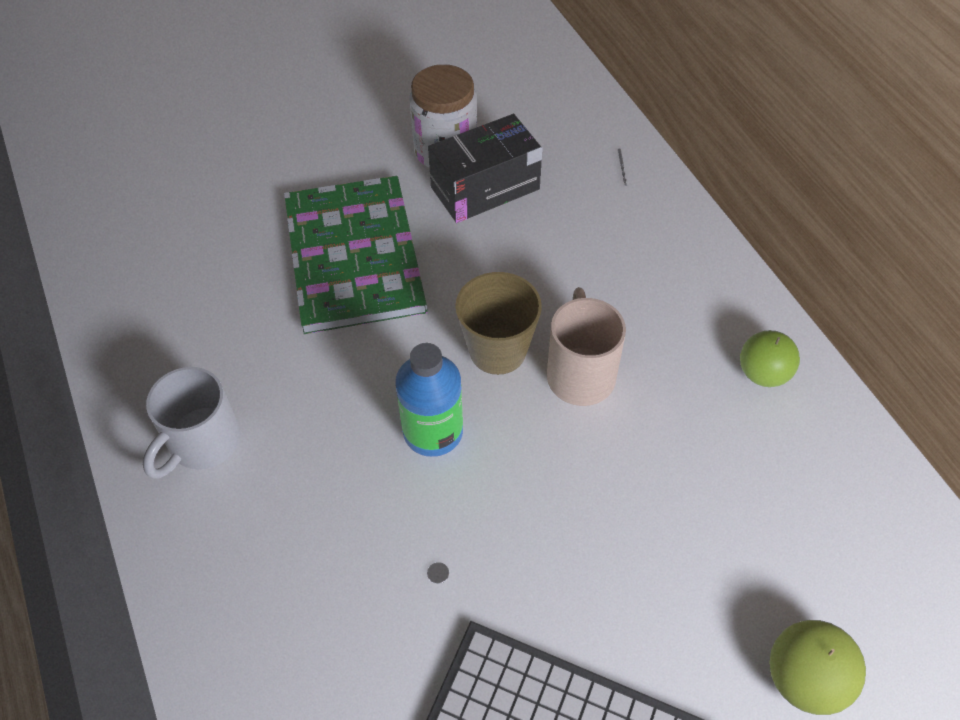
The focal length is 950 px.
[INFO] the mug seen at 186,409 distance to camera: 100.5 cm
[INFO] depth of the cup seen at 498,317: 105.9 cm
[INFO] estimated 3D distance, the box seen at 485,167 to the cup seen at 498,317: 18.8 cm
